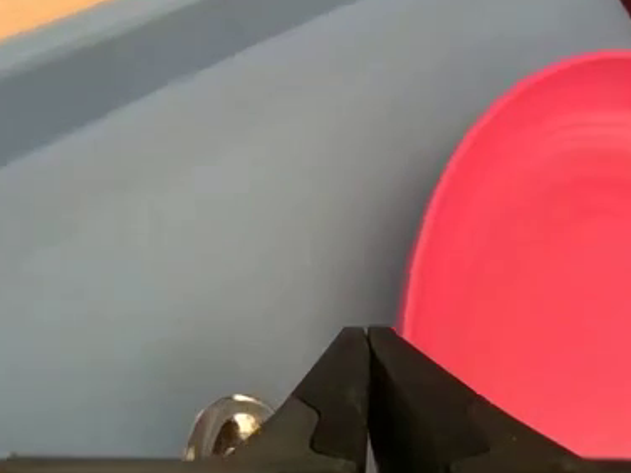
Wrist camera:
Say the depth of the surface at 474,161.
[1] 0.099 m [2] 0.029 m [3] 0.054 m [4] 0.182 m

4

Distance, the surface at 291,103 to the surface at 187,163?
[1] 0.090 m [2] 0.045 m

2

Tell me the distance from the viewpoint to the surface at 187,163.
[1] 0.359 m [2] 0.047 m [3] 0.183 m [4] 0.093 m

3

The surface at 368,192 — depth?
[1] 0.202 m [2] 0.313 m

1

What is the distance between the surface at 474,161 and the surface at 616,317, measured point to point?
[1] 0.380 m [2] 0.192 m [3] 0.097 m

3

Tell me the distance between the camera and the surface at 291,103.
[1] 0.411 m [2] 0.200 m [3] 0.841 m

2

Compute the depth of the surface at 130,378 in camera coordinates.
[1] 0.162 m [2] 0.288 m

1

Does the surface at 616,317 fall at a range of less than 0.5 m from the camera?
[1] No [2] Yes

2

